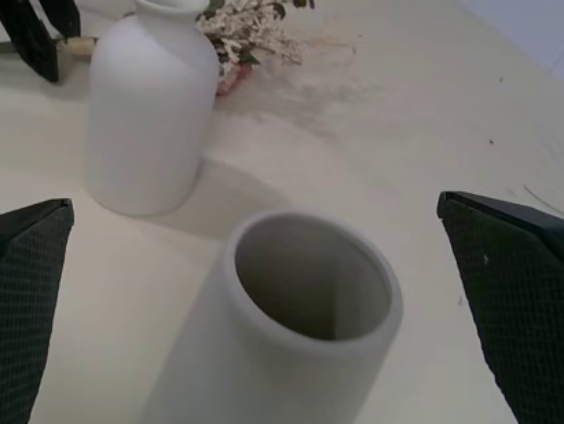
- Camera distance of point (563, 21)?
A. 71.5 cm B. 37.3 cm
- A. 71.5 cm
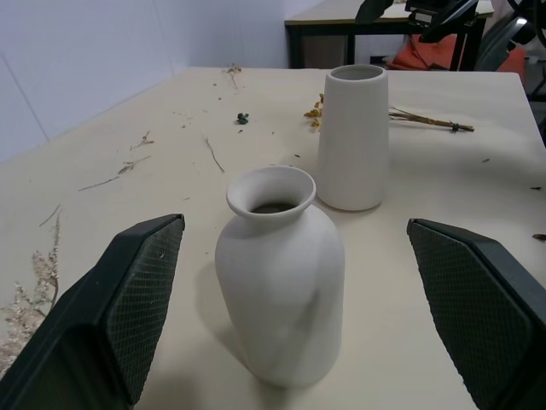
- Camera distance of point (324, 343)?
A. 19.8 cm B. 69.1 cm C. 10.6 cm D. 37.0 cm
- A. 19.8 cm
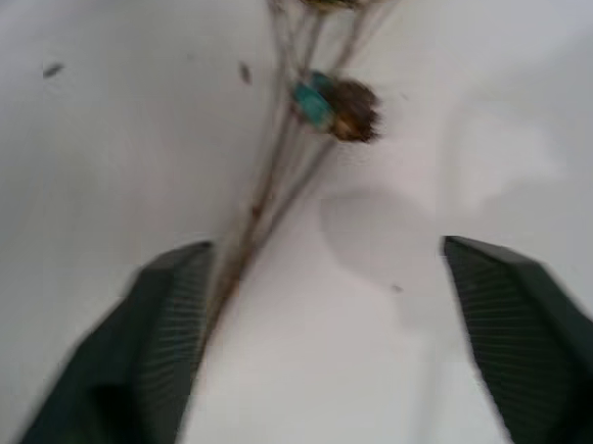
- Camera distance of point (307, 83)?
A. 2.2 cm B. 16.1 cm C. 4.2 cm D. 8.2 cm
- B. 16.1 cm
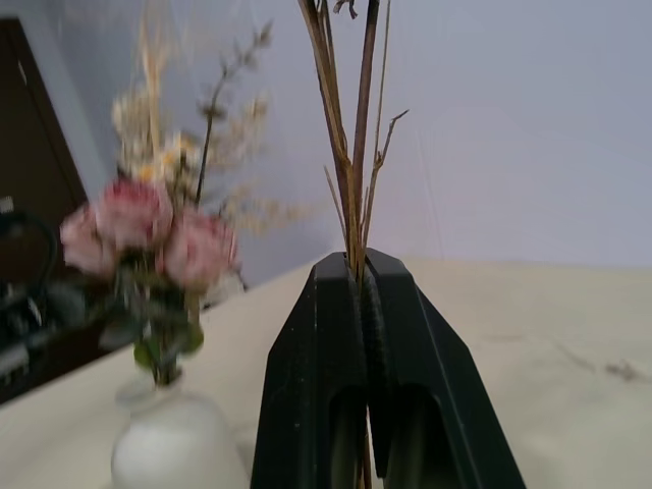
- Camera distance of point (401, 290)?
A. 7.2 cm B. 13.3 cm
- A. 7.2 cm
